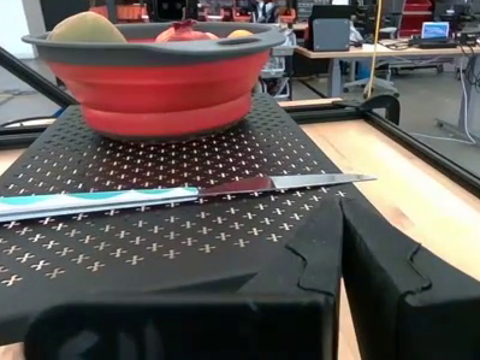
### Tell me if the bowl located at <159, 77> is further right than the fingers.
Nope

